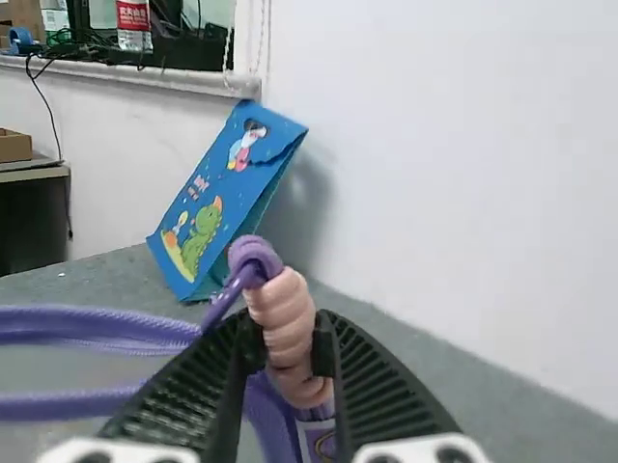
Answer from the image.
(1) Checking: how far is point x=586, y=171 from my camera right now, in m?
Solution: Around 0.409 m.
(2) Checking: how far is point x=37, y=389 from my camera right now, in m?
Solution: Around 0.392 m.
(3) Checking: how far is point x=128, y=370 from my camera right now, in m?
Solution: Around 0.428 m.
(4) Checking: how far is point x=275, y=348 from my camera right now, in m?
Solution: Around 0.111 m.
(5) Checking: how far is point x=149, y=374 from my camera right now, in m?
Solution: Around 0.426 m.
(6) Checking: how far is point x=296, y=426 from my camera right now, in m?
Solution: Around 0.130 m.
